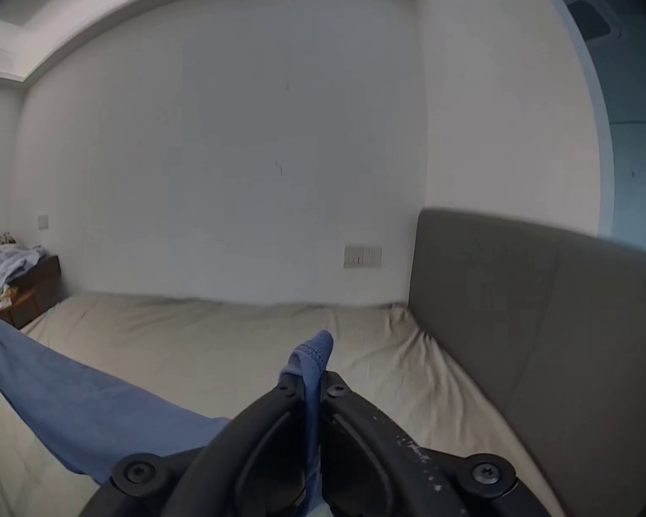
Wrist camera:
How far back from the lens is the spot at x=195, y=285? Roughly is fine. It's 109 cm away.
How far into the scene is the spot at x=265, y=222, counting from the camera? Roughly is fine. Close to 104 cm.
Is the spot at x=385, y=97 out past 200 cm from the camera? no
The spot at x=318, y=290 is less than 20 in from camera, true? no
